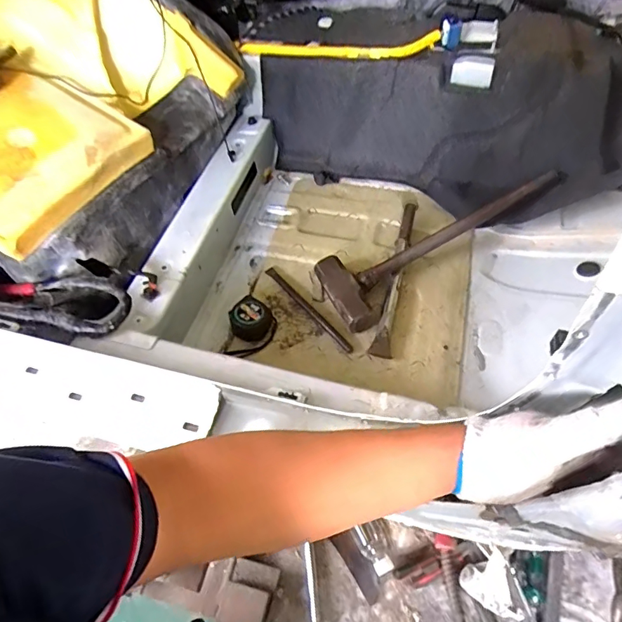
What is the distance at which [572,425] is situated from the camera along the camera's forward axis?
34.3cm

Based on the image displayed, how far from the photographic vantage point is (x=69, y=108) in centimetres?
75.8

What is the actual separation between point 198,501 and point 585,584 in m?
0.839

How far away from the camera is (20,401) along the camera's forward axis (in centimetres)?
60.8

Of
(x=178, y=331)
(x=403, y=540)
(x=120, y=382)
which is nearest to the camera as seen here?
(x=120, y=382)

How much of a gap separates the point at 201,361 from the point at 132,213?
318mm

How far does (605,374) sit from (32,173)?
27.54 inches

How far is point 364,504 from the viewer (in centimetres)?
37.0

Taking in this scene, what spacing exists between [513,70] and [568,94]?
94 millimetres

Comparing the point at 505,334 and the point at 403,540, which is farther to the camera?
the point at 403,540

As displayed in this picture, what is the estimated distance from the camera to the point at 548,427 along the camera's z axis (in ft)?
1.142

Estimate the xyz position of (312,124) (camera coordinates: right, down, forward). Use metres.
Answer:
(0.003, -0.378, 0.940)

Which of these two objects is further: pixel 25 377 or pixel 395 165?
pixel 395 165

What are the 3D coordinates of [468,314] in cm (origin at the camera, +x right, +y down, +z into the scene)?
(25.1, 0.6, 74.4)

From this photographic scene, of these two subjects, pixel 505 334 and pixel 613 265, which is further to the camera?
pixel 505 334

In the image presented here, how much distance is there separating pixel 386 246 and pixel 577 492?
542 mm

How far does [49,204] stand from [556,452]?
0.671 m

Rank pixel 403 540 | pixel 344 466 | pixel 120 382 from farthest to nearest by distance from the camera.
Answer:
pixel 403 540 → pixel 120 382 → pixel 344 466

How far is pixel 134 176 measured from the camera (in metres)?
0.730

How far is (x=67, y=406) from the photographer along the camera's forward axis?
1.917ft

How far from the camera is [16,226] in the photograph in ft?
2.030

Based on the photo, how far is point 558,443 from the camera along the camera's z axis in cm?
34.5

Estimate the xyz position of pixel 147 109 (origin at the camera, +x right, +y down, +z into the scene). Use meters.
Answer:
(-0.283, -0.349, 0.805)
